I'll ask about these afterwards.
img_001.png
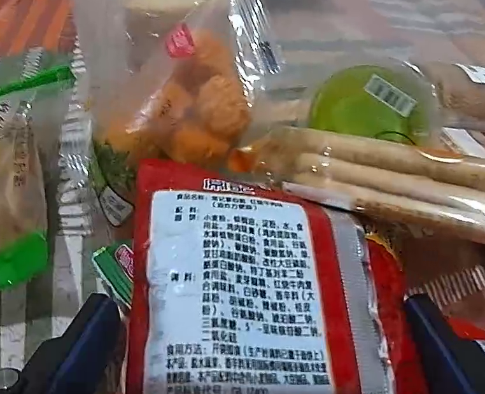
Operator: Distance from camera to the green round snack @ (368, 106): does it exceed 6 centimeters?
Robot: Yes.
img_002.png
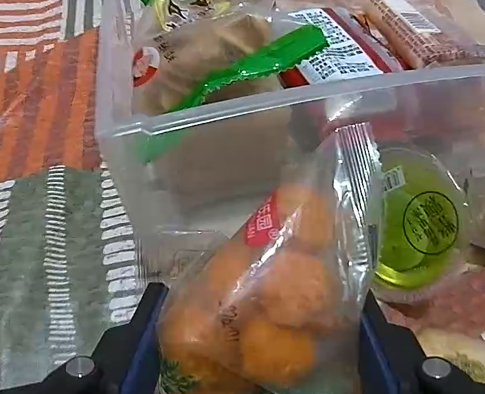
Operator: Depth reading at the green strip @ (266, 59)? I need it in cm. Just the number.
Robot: 13.0
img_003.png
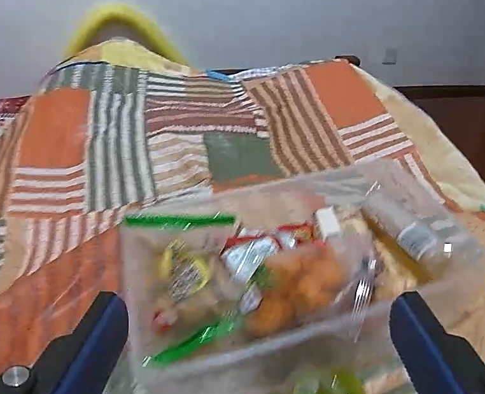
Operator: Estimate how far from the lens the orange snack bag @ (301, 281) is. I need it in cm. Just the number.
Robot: 21.5
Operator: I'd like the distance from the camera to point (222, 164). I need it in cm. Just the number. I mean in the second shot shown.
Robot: 12.7
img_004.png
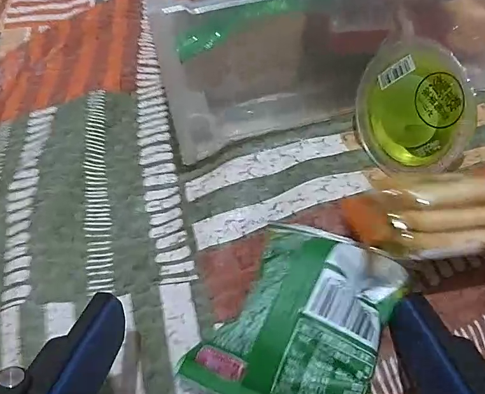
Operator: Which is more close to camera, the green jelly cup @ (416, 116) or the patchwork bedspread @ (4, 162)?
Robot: green jelly cup
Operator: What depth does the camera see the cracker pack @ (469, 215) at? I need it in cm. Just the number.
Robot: 10.1
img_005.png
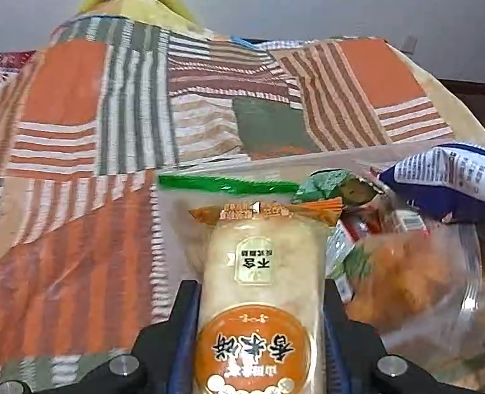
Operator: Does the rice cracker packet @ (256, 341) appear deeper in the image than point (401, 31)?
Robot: No.
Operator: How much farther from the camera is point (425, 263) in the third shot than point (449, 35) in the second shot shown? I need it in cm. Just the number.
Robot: 9.4
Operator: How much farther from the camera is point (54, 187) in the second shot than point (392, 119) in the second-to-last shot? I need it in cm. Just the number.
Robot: 3.1
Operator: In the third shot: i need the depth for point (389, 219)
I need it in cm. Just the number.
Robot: 31.4
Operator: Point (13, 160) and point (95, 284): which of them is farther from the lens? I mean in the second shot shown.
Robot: point (13, 160)
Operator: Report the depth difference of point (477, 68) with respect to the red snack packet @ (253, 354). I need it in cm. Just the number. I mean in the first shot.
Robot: 9.0
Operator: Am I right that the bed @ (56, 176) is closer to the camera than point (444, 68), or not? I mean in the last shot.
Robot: Yes.
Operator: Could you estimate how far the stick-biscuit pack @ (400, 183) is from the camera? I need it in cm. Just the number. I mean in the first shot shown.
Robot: 10.4
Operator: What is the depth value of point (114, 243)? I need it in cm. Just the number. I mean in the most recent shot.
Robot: 29.0
